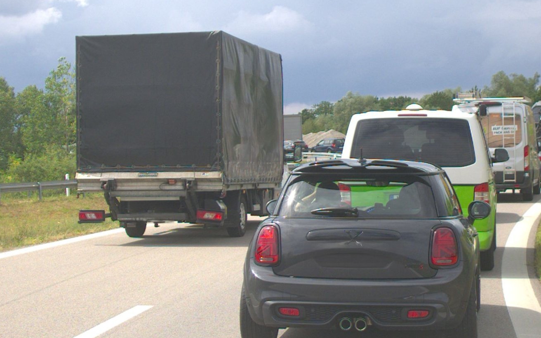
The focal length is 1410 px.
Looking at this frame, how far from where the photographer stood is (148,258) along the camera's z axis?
1925 cm

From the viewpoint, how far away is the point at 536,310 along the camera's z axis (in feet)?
43.3

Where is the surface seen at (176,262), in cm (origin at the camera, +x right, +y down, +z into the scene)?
(-123, 122, 1852)

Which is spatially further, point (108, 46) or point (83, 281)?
point (108, 46)

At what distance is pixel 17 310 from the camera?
13.3 metres

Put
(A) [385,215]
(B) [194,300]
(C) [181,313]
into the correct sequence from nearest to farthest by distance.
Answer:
(A) [385,215] → (C) [181,313] → (B) [194,300]

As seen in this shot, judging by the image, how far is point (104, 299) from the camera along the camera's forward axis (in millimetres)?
14145

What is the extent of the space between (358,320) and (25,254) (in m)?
10.3

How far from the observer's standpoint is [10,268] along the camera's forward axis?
17895 millimetres

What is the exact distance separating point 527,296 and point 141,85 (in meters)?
8.57

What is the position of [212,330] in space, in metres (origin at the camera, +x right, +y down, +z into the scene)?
(-0.48, 1.33, 11.72)

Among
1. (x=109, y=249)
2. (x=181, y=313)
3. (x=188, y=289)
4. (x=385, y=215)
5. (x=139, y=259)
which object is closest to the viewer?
(x=385, y=215)

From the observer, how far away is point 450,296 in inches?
384

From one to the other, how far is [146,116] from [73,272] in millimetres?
4410

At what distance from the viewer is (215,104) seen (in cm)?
2096

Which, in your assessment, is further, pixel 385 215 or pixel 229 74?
pixel 229 74

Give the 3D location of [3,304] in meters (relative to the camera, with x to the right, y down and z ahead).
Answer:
(-2.60, 1.31, 13.78)

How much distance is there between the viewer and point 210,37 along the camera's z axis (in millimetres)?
21034

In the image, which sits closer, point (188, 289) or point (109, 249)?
point (188, 289)

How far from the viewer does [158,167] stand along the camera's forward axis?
21.1 meters

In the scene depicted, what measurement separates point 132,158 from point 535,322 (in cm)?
1005

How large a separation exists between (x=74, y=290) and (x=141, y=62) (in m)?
6.82

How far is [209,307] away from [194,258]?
5.87 meters
